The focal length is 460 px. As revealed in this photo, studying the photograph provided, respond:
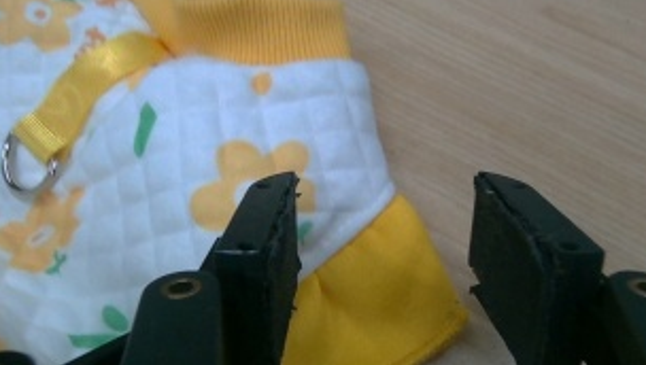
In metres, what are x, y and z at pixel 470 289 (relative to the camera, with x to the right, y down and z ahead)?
(0.038, 0.027, 0.116)

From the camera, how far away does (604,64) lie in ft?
0.500

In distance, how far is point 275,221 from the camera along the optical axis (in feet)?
0.256

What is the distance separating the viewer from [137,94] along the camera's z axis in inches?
5.21

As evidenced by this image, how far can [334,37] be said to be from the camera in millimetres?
141

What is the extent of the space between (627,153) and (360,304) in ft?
0.306

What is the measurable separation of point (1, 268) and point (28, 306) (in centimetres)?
1.5

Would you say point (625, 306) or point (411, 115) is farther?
point (411, 115)

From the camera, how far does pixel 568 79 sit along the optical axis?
0.151 m

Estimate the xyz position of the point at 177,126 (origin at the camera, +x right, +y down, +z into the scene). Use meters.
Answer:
(-0.038, -0.015, 0.124)

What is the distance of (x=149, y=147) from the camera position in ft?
0.406

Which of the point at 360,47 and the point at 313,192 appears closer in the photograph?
the point at 313,192

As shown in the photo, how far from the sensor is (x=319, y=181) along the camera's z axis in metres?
0.119

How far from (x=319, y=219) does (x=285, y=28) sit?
63 mm

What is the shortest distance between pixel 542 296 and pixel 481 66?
10.9cm

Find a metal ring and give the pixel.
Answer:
[24, 166]

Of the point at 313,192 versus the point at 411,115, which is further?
the point at 411,115

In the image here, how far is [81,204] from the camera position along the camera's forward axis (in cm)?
12.7

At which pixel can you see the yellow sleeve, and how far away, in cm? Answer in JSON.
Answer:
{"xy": [375, 317], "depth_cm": 11.0}
